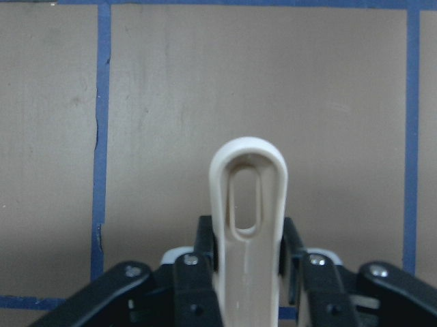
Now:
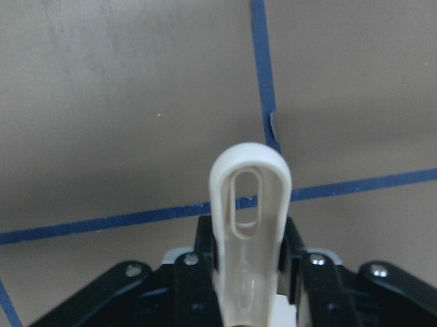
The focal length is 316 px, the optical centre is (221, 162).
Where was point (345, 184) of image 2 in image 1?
hidden
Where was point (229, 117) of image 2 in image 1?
[68, 222]
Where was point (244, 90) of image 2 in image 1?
[84, 201]
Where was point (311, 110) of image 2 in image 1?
[138, 229]
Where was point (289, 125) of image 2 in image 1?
[117, 239]
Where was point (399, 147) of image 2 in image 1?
hidden
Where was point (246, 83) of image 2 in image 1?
[88, 196]
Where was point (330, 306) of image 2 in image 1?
on the gripper
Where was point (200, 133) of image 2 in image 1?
[40, 230]
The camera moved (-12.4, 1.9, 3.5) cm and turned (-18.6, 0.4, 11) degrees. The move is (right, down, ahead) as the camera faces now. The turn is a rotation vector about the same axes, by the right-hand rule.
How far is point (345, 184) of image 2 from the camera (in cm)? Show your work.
In image 1: hidden, so can't triangulate
Depth by eye ≈ 22.9 cm
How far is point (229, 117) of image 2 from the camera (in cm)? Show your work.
In image 1: (68, 222)
Lens distortion: small
Corrected for the turn = (68, 222) rotated by (18.6, -0.4, -11) degrees = (73, 147)
Shift in x = 73 - 229 = -156 px
Pixels from centre = 73 - 221 = -148 px
Depth = (focal length × move right - pixels from centre × move ahead) / shift = (316 × (-12.4) - (-148) × 3.5) / (-156) = (-3918.4 - (-518)) / (-156) = -3400.4 / (-156) = 21.8 cm
